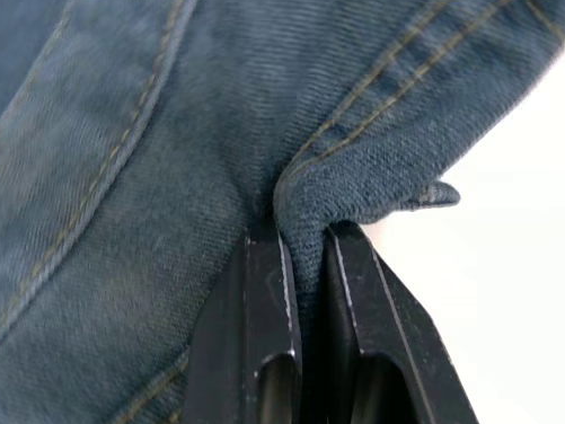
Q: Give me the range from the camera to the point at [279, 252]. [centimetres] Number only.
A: 7.3
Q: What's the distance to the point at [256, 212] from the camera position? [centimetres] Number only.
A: 9.1
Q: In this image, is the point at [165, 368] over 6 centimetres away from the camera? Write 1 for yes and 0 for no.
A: 1
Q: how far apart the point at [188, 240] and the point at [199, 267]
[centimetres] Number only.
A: 0.6
